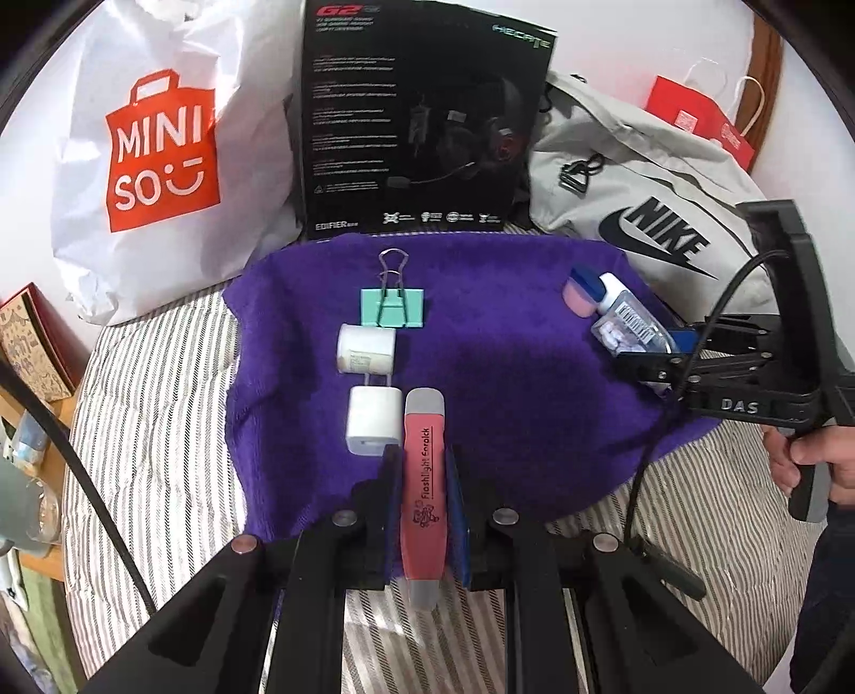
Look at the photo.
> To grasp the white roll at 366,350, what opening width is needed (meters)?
Best guess: 0.031 meters.
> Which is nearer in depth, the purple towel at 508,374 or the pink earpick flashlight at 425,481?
The pink earpick flashlight is closer.
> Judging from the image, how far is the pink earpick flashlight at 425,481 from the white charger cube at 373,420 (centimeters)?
That's roughly 5.4 centimeters.
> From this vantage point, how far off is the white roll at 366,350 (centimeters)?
17.9 centimeters from the camera.
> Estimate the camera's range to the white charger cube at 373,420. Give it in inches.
About 6.1 inches from the camera.
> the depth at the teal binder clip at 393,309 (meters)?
Roughly 0.216 meters.
